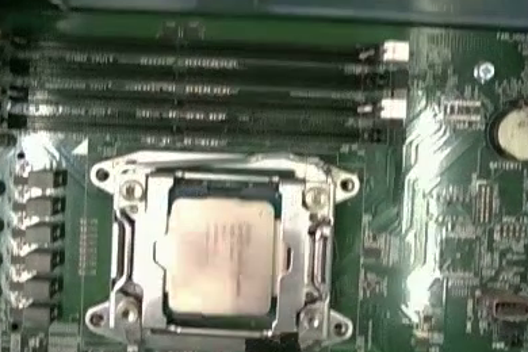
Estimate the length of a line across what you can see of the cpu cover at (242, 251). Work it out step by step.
Actual size ≈ 8.4 cm
Edge pixels: (111, 247), (332, 254)
Size in pixels = √((332 − 111)² + (254 − 247)²) = 221 px
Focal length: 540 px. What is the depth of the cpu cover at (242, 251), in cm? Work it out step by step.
Distance from the camera = focal length × actual size ÷ size in pixels = 540 × 8.4 ÷ 221 = 20.5 cm
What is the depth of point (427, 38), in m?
0.209
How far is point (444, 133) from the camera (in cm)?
20.9
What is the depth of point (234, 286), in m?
0.199
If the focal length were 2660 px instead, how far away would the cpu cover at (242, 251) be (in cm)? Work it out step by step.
Distance from the camera = focal length × actual size ÷ size in pixels = 2660 × 8.4 ÷ 221 = 101.1 cm
